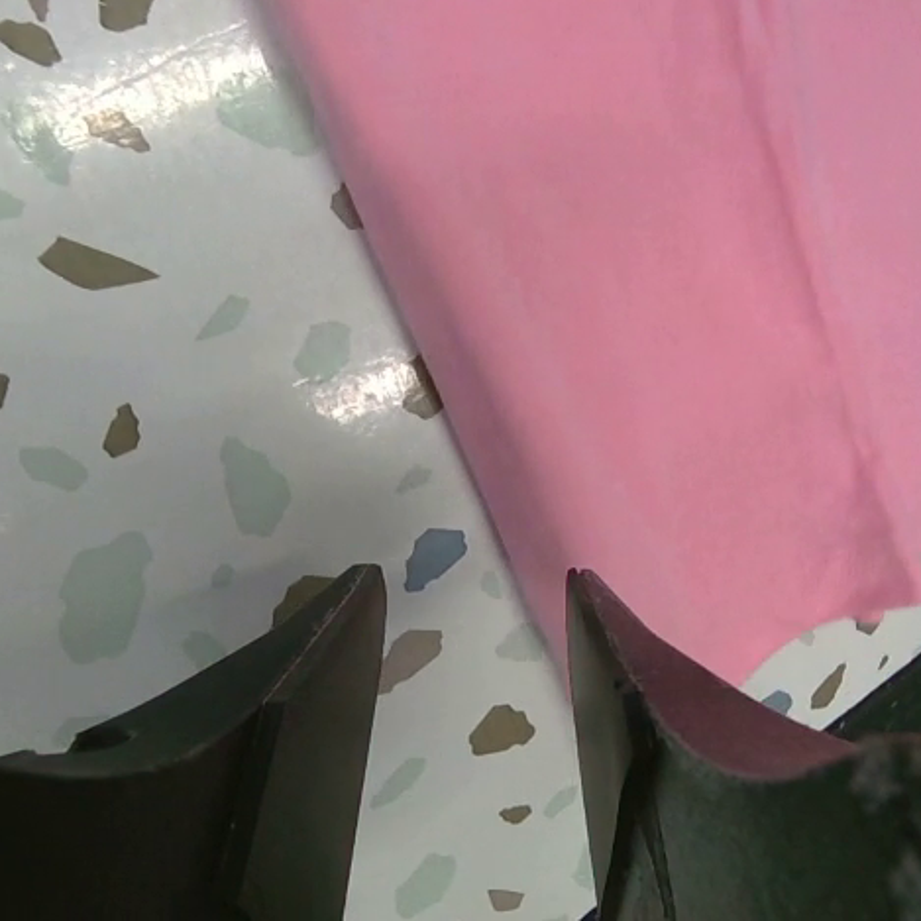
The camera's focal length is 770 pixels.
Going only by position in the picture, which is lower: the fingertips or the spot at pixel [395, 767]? The spot at pixel [395, 767]
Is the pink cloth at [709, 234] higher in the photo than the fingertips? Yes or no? Yes
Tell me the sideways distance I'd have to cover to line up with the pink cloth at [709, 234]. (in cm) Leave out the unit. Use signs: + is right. +6.0
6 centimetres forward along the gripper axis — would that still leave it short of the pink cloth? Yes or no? Yes
